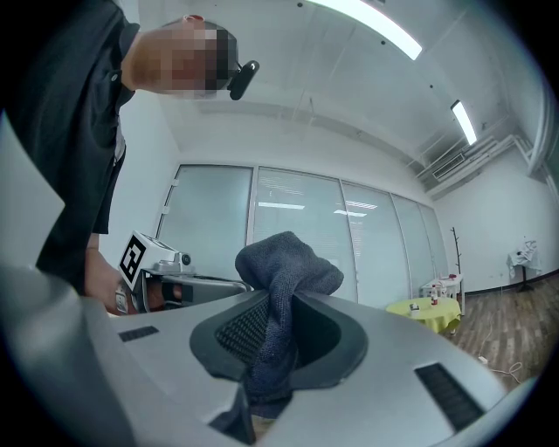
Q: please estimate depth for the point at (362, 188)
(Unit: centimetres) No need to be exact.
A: Close to 164 centimetres.
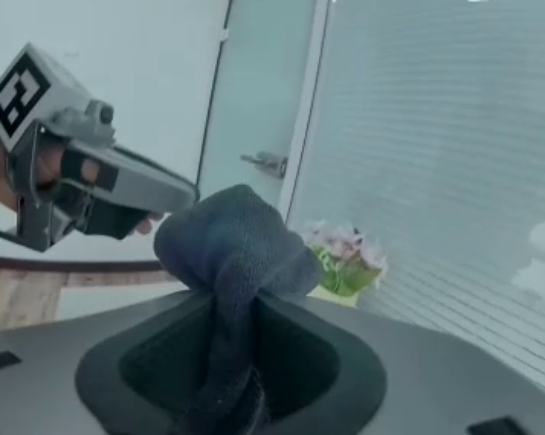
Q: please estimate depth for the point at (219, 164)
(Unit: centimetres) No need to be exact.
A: Close to 122 centimetres.
